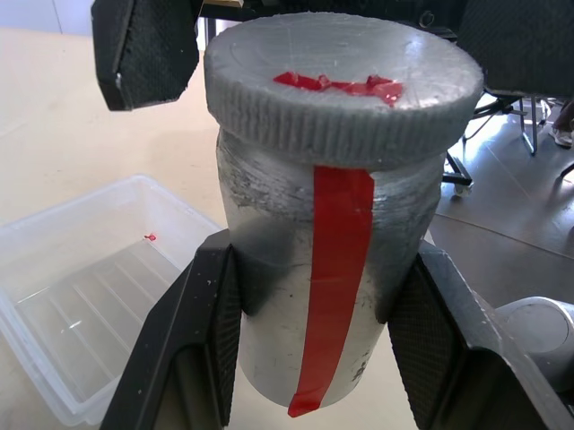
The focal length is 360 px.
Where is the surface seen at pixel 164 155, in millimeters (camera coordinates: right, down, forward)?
(-110, -55, 316)

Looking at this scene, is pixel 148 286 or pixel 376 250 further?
pixel 148 286

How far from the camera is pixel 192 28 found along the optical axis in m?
0.08

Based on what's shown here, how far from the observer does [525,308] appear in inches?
13.25

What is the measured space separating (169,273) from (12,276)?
86 mm

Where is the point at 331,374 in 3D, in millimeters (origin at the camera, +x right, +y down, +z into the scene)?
(11, 40, 89)

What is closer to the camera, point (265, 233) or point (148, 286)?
point (265, 233)

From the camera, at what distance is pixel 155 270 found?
0.697 feet

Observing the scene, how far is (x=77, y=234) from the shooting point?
0.23 metres

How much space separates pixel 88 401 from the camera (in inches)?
5.49

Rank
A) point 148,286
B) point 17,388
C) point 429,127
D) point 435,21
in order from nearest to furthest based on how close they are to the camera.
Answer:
1. point 429,127
2. point 435,21
3. point 17,388
4. point 148,286

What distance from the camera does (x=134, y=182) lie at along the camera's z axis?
0.25 meters

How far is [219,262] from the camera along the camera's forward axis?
0.07 m

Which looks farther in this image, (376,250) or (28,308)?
(28,308)

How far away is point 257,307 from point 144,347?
2.6 cm

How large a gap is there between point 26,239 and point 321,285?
22.8 cm

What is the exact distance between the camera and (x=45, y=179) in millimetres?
270

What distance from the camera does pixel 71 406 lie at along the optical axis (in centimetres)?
14.1

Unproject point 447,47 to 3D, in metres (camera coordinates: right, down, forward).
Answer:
(0.031, -0.033, 0.068)

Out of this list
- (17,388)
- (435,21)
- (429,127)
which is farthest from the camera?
(17,388)

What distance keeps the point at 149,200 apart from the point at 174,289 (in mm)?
196

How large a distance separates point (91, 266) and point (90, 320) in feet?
0.13
